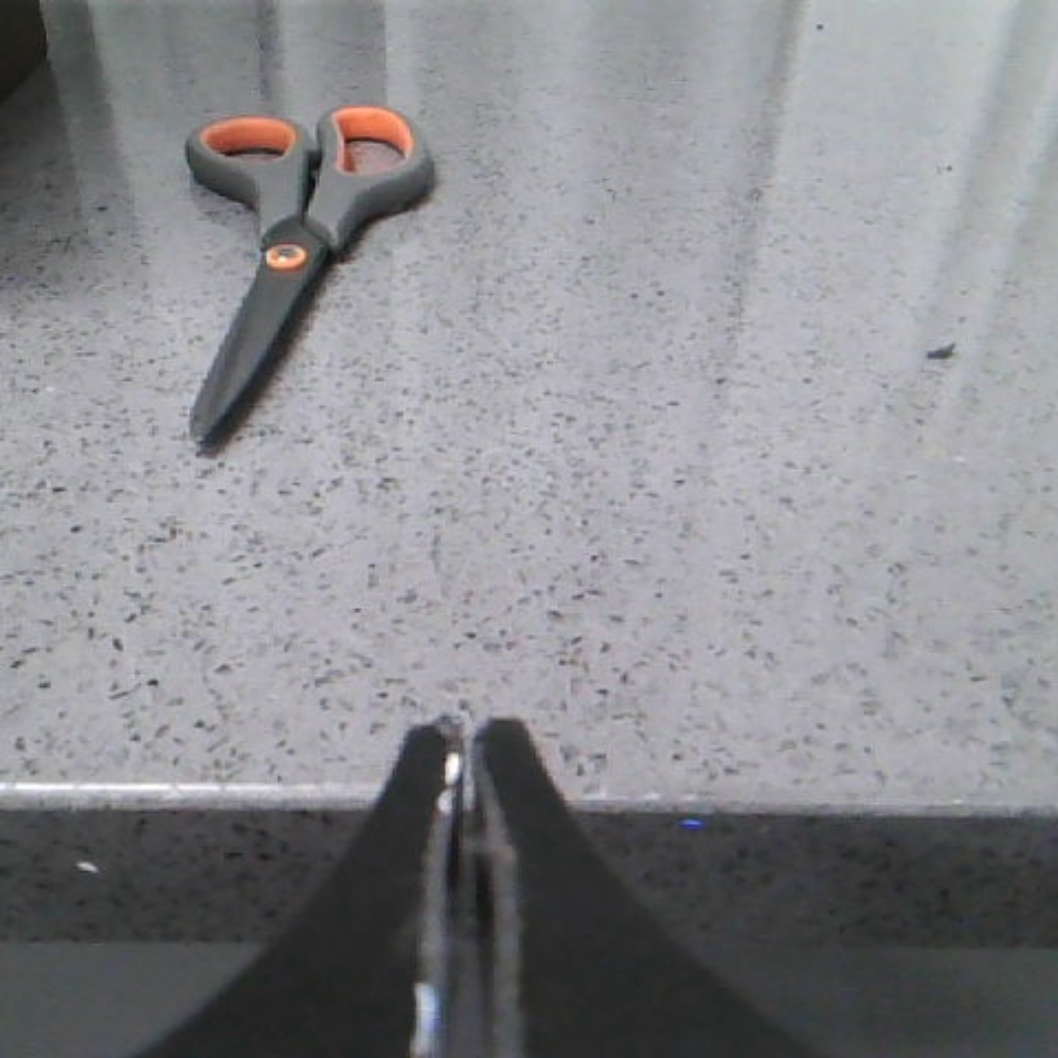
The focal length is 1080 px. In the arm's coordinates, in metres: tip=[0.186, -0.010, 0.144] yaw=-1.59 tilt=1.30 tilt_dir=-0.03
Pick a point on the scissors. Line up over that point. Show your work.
Scissors: pixel (292, 230)
Spot straight below the gripper: (474, 987)
Error right in the image: about -0.044 m
Error up in the image: about 0.217 m
Image right, in the arm's axes = (cos(yaw), sin(yaw)) = (cos(-1.59), sin(-1.59)) = (-0.019, -1.000)
Image up, in the arm's axes = (-sin(yaw), cos(yaw)) = (1.000, -0.019)
Move = error right * image right + error up * image up = -0.044 * (-0.019, -1.000) + 0.217 * (1.000, -0.019) = (0.218, 0.040) m
Target = tip + move = (0.186, -0.010) + (0.218, 0.040) = (0.404, 0.030) m
Length of the move = sqrt(0.218^2 + 0.040^2) = 0.222 m
Lined up already (within 0.02 m)? 0.222 >= 0.02, so no
